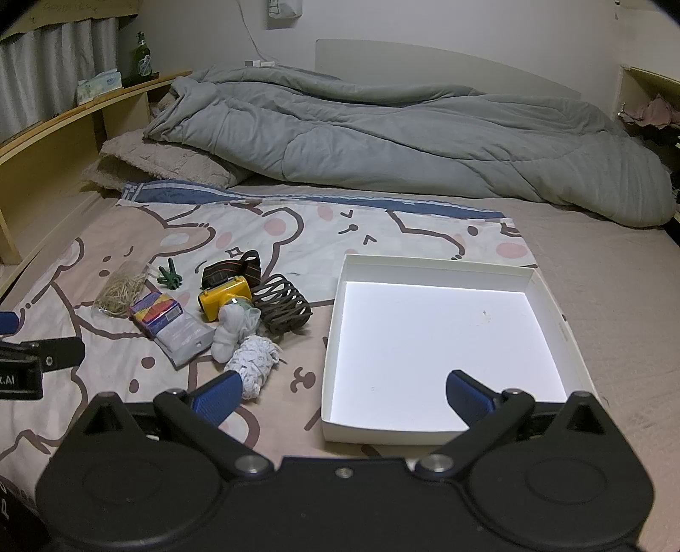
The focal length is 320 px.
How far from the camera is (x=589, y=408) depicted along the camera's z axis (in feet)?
0.220

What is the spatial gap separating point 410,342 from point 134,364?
0.378m

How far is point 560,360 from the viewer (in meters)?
0.366

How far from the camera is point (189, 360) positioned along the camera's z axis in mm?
369

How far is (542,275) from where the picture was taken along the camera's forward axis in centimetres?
49.3

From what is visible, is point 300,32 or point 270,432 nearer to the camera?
point 270,432

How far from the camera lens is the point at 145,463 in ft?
0.157

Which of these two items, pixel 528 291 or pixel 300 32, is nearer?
pixel 528 291

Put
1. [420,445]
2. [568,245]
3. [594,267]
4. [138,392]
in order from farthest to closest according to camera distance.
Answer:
1. [568,245]
2. [594,267]
3. [138,392]
4. [420,445]

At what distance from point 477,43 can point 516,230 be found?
36.43 inches

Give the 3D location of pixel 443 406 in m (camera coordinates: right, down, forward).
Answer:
(0.111, 0.128, 0.339)

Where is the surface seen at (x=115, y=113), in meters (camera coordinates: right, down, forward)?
(-0.907, -0.713, 0.834)

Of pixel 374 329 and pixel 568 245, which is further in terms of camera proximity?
pixel 568 245

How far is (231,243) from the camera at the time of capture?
0.576 m

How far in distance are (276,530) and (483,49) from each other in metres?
1.447

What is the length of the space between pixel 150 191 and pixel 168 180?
0.059 meters

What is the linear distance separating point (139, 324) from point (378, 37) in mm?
1255

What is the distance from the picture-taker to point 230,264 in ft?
1.513

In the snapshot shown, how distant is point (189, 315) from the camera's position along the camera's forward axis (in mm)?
415

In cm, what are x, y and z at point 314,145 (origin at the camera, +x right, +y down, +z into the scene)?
(-8.6, -39.3, 76.5)

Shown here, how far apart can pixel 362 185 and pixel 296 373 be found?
563mm

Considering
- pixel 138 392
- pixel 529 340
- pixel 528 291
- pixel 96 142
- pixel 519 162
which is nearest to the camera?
pixel 138 392

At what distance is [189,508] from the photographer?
3.9 cm
